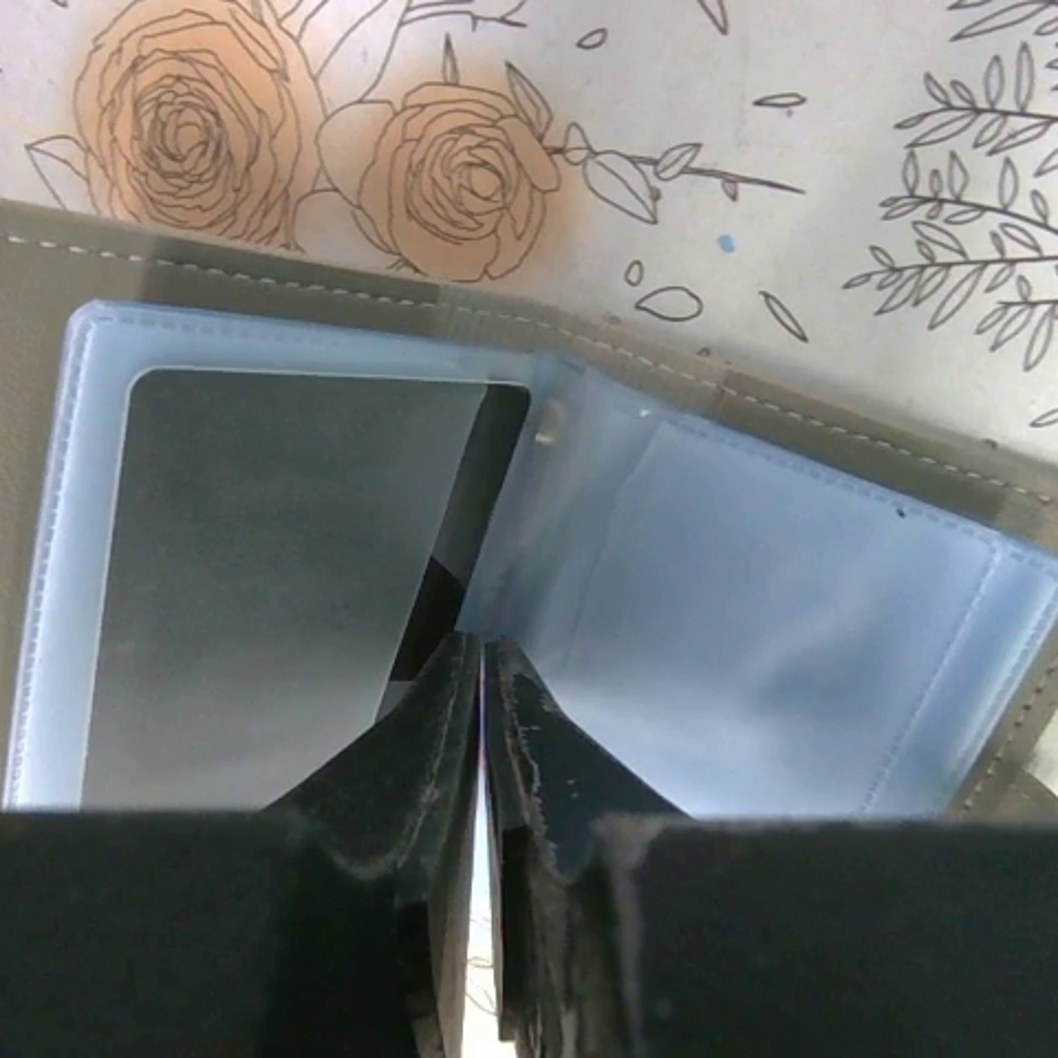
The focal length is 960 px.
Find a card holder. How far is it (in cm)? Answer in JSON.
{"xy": [776, 622], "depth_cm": 13.2}
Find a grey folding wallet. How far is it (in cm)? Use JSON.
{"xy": [285, 461], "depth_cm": 11.8}
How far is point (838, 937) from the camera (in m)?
0.031
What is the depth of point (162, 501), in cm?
10.8
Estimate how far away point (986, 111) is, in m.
0.114
